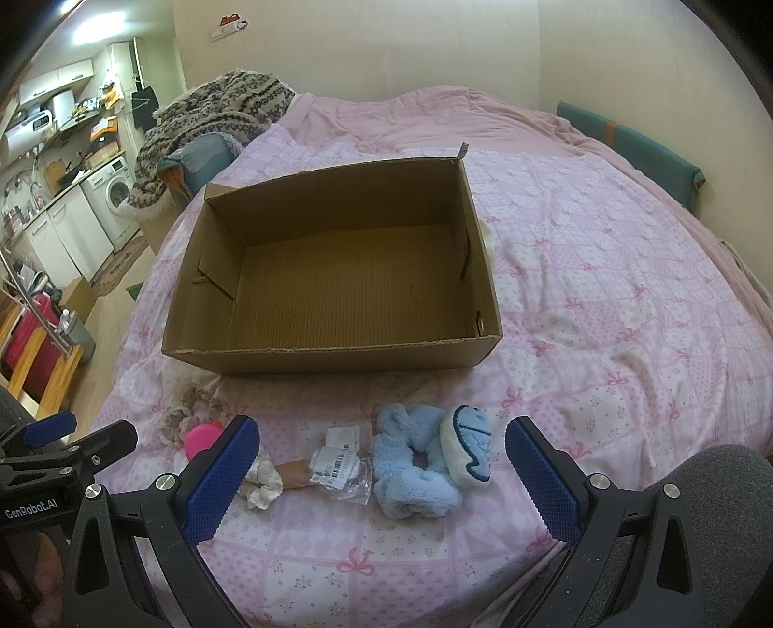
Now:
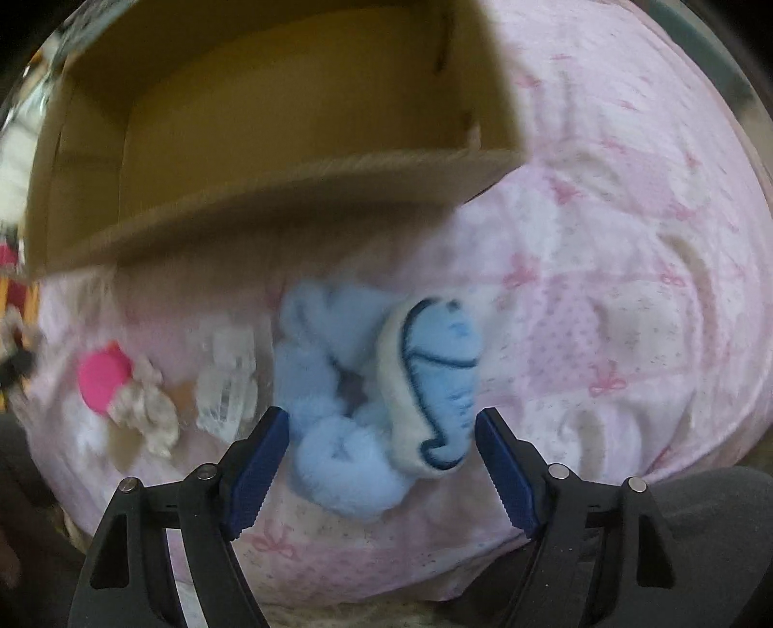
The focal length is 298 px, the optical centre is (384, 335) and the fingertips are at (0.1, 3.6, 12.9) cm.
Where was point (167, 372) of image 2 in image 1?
[276, 456]
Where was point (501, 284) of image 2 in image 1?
[500, 406]
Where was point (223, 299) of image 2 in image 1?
[329, 413]
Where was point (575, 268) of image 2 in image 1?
[546, 391]
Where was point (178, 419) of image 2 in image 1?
[282, 482]
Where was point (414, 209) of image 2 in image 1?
[448, 370]
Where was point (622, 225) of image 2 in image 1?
[579, 358]
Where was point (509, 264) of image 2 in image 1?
[505, 394]
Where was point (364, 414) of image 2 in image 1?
[430, 469]
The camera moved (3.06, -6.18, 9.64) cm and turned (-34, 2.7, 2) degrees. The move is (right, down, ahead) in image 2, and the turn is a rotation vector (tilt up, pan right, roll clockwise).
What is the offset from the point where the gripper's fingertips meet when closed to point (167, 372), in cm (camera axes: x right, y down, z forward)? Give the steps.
Same point in image 1: (276, 456)
Lens distortion: too large to triangulate
Depth ≈ 15.1 cm
Right of the camera ≈ -13.7 cm
Down from the camera ≈ 2.3 cm
From the fingertips = (right, down, depth) - fingertips = (-13.7, 2.3, 15.1) - (0.1, 3.6, 12.9) = (-13.8, -1.3, 2.2) cm
Would closing now pinch that exact spot? no
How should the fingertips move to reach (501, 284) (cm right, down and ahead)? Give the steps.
Same point in image 1: (500, 406)
Lens distortion: too large to triangulate
Depth ≈ 13.6 cm
Right of the camera ≈ 5.7 cm
Down from the camera ≈ -2.5 cm
From the fingertips = (right, down, depth) - fingertips = (5.7, -2.5, 13.6) - (0.1, 3.6, 12.9) = (5.6, -6.1, 0.7) cm
Would closing now pinch that exact spot? no
